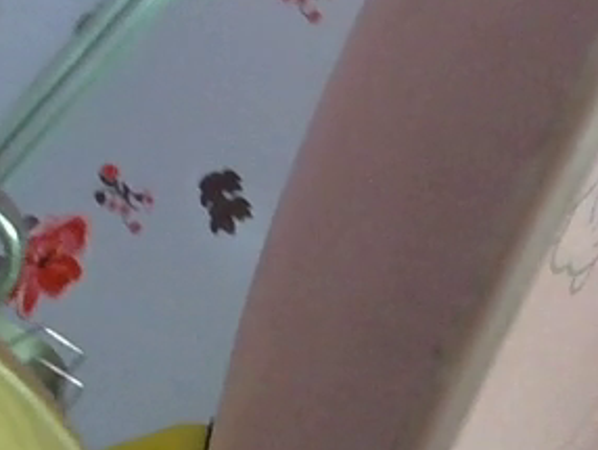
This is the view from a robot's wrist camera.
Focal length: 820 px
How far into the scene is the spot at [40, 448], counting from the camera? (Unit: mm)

167 mm, roughly.

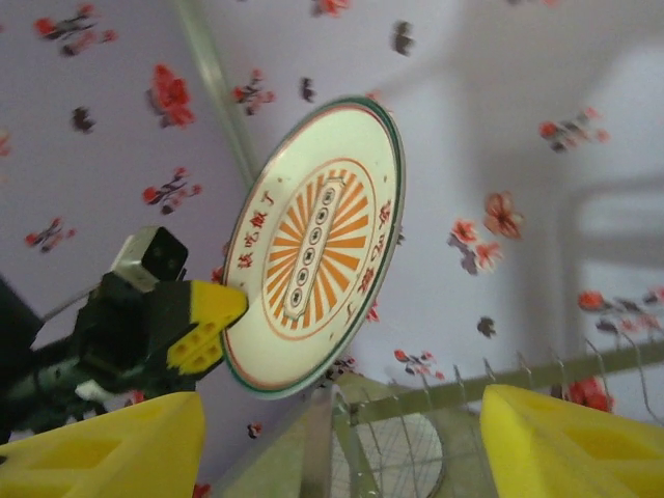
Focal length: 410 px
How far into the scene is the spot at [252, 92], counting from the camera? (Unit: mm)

782 mm, roughly.

